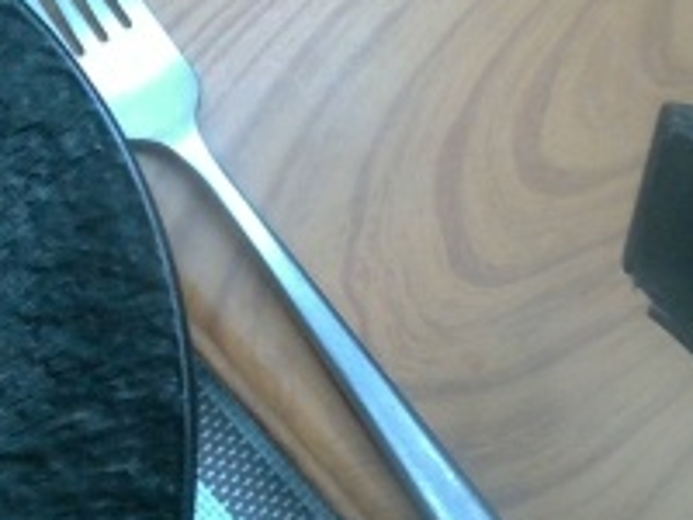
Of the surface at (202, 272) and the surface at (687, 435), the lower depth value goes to the surface at (202, 272).
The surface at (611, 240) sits 7 in from the camera.
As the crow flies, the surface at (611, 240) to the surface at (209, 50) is 4 in.
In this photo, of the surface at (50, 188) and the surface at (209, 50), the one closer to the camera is the surface at (50, 188).
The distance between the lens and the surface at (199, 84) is 6 in.
